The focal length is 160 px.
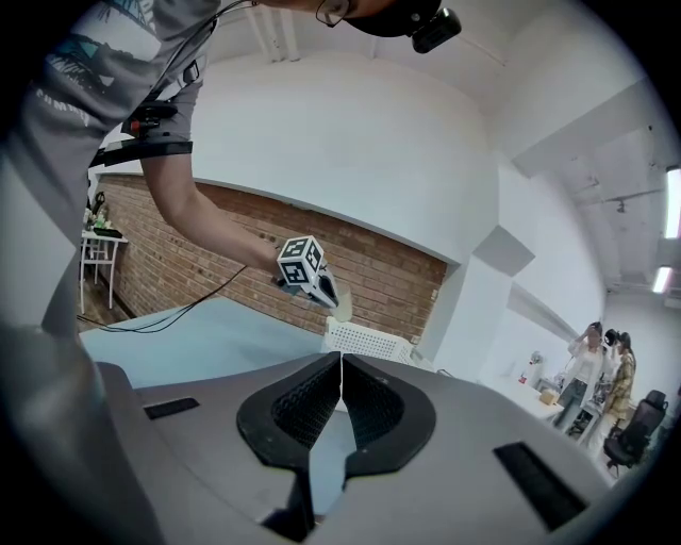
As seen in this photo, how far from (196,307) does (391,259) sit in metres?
1.064

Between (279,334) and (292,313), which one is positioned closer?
(279,334)

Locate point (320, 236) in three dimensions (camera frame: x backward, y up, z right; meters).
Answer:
(-0.891, 0.216, -0.115)

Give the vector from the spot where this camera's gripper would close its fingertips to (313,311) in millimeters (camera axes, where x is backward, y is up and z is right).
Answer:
(-799, -156, -153)

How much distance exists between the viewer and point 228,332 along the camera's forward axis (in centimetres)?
57.7

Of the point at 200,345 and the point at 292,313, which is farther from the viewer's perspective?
the point at 292,313

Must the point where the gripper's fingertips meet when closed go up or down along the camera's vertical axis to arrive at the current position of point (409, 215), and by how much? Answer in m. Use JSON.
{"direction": "up", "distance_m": 0.357}

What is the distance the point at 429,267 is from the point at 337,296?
732 millimetres

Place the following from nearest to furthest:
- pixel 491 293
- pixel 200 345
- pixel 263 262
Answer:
pixel 263 262, pixel 200 345, pixel 491 293

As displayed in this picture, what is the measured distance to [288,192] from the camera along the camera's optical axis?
2.439 ft

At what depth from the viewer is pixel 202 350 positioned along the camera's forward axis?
413mm

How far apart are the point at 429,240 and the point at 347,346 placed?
0.656m

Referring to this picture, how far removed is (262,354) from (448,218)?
110.5 centimetres

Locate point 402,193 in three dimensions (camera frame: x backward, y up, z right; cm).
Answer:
(-75.5, 42.6, 31.9)

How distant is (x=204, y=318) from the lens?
0.577 m

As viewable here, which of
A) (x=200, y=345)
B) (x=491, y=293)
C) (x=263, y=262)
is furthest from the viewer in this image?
(x=491, y=293)

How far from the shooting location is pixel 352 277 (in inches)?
35.59

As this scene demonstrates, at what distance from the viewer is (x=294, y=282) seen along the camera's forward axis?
13.05 inches

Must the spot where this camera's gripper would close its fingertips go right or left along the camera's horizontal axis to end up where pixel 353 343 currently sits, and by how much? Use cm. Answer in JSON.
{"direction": "right", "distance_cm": 5.8}

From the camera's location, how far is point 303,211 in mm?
882

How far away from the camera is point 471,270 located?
0.719 meters

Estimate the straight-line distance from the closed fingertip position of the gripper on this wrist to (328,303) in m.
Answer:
0.295

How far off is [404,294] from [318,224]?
25.50 inches

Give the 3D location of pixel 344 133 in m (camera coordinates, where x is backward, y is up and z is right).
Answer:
(-0.738, 0.799, 0.017)

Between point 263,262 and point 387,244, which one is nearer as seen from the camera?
point 263,262

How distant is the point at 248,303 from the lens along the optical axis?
89.1 cm

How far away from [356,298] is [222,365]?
70.4 centimetres
